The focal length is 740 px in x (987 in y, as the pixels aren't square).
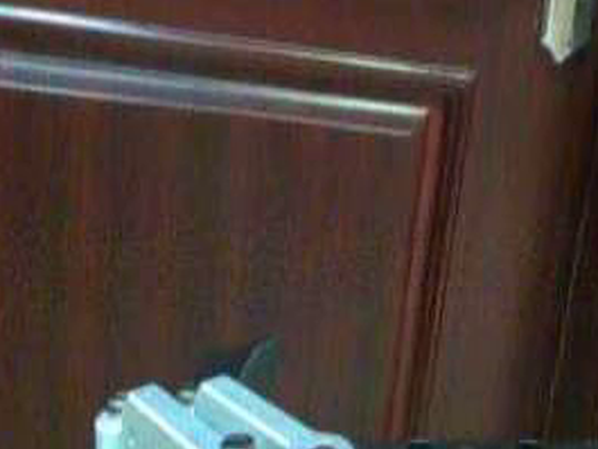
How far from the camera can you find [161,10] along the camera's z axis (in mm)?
593

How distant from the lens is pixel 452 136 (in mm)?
623

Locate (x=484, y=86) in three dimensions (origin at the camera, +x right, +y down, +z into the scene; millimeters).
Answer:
(159, -88, 610)

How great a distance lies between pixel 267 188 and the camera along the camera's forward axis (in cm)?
63.9

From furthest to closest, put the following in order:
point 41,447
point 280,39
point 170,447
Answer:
point 41,447 → point 280,39 → point 170,447

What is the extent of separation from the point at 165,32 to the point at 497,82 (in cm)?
27.4

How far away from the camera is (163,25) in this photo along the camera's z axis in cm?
59.7

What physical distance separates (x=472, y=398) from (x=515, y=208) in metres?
0.15

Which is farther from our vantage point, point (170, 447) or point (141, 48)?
point (141, 48)

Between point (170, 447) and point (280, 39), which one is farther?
point (280, 39)

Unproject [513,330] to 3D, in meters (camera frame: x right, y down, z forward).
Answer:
(0.203, 0.075, 0.683)

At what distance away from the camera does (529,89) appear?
610 millimetres

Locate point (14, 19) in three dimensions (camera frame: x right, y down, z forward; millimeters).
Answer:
(-213, -120, 596)

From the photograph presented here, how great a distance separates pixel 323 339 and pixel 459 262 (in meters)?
0.13

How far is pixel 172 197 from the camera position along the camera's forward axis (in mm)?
642

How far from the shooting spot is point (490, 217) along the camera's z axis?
64.6 centimetres

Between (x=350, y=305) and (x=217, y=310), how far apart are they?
0.381ft

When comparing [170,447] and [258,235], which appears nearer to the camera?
[170,447]

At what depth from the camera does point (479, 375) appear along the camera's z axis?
0.70m

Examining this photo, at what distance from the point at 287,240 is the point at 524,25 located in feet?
0.81

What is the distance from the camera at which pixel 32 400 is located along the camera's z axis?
2.304ft

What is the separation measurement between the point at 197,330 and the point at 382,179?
0.625ft

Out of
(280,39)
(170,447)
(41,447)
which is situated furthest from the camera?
(41,447)
